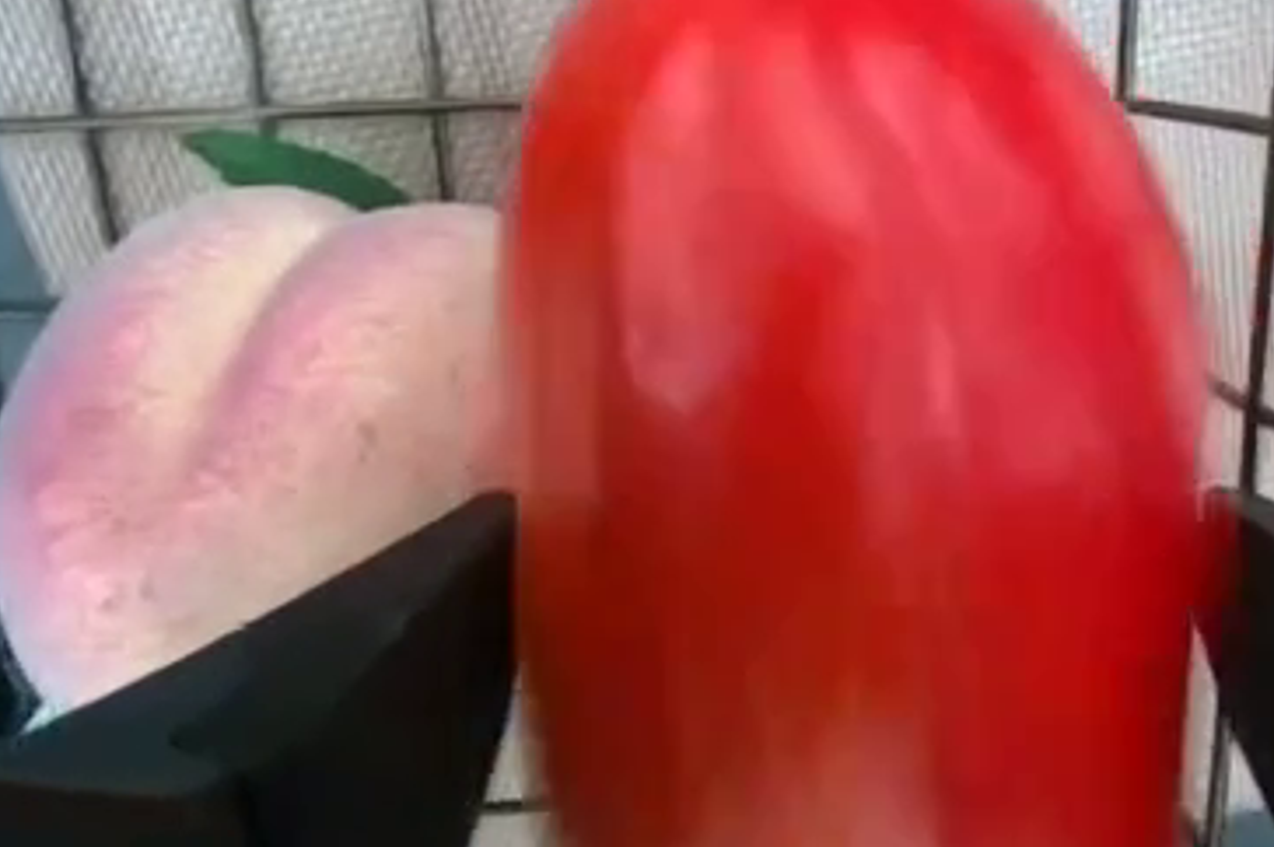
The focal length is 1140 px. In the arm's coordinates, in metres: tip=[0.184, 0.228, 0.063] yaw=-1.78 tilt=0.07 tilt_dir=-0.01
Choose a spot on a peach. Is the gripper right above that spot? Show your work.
Peach: at (243, 442)
Going straight down, the gripper lands at: (857, 537)
Gap right in the image: about -0.062 m
Gap up in the image: about 0.006 m
Image right, in the arm's axes = (cos(yaw), sin(yaw)) = (cos(-1.78), sin(-1.78)) = (-0.208, -0.978)
Image up, in the arm's axes = (-sin(yaw), cos(yaw)) = (0.978, -0.208)
Move = gap right * image right + gap up * image up = -0.062 * (-0.208, -0.978) + 0.006 * (0.978, -0.208) = (0.019, 0.059) m
Target = tip + move = (0.184, 0.228) + (0.019, 0.059) = (0.203, 0.287) m
Length of the move = sqrt(0.019^2 + 0.059^2) = 0.062 m
Lined up (within 0.02 m)? 0.062 >= 0.02, so no
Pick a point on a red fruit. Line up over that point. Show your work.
Red fruit: at (831, 411)
Going straight down, the gripper lands at: (857, 537)
Gap right in the image: about -0.004 m
Gap up in the image: about 0.020 m
Image right, in the arm's axes = (cos(yaw), sin(yaw)) = (cos(-1.78), sin(-1.78)) = (-0.208, -0.978)
Image up, in the arm's axes = (-sin(yaw), cos(yaw)) = (0.978, -0.208)
Move = gap right * image right + gap up * image up = -0.004 * (-0.208, -0.978) + 0.020 * (0.978, -0.208) = (0.020, 0.000) m
Target = tip + move = (0.184, 0.228) + (0.020, 0.000) = (0.204, 0.228) m
Length of the move = sqrt(0.020^2 + 0.000^2) = 0.02000 m
Already lined up (within 0.02 m)? 0.02000 >= 0.02, so no
